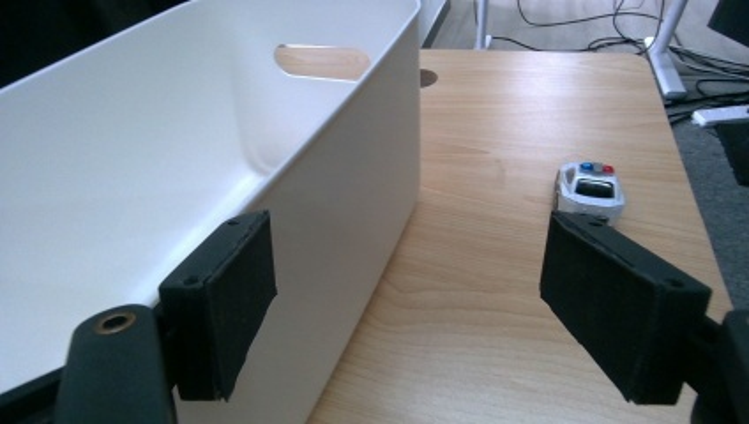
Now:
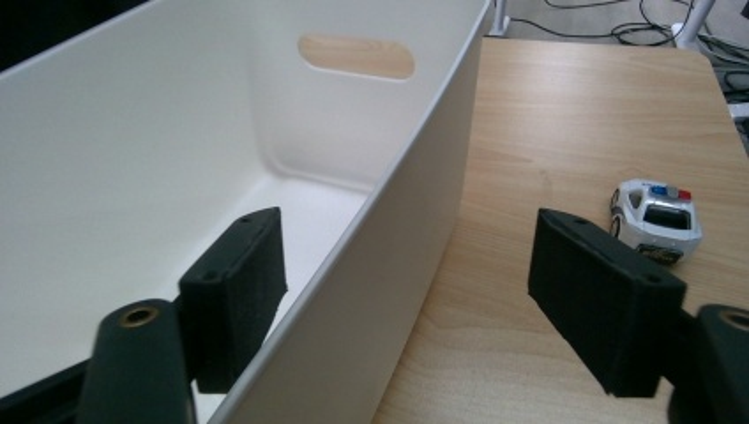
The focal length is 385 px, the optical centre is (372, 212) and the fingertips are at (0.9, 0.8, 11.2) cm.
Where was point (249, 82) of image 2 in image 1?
[232, 89]
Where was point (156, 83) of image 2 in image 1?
[148, 89]
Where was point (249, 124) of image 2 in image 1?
[233, 127]
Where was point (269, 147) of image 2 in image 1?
[251, 148]
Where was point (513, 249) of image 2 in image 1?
[468, 226]
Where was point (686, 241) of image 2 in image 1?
[610, 207]
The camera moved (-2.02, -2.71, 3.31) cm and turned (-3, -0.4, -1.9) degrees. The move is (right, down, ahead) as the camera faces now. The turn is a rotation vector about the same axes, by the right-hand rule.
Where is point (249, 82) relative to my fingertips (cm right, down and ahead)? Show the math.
In image 1: (232, 89)
Lens distortion: small
Without the rotation = (232, 89) rotated by (3, 0.4, 1.9) degrees = (237, 62)
Shift in y = 62 - 82 = -20 px
Pixels from centre = 62 - 212 = -150 px
Depth = (focal length × move down - pixels from centre × move ahead) / shift = (385 × (-2.71) - (-150) × 3.31) / (-20) = (-1043.35 - (-496.5)) / (-20) = -546.85 / (-20) = 27.3 cm
Right of the camera = (x - centre x) × depth / focal length = (249 - 372) × 27.3 / 385 = -8.7 cm
Down from the camera = (y - centre y) × depth / focal length = (82 - 212) × 27.3 / 385 = -9.2 cm
From the fingertips = (right, down, depth) - fingertips = (-8.7, -9.2, 27.3) - (0.9, 0.8, 11.2) = (-9.6, -10.0, 16.1) cm
Between the fingers? no
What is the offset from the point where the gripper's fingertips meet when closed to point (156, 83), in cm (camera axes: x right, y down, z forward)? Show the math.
In image 1: (148, 89)
Lens distortion: small, but the parallax is too slight for a reliable depth
Depth ≈ 22.7 cm
Right of the camera ≈ -12.9 cm
Down from the camera ≈ -7.7 cm
From the fingertips = (right, down, depth) - fingertips = (-12.9, -7.7, 22.7) - (0.9, 0.8, 11.2) = (-13.8, -8.5, 11.5) cm
Between the fingers? no
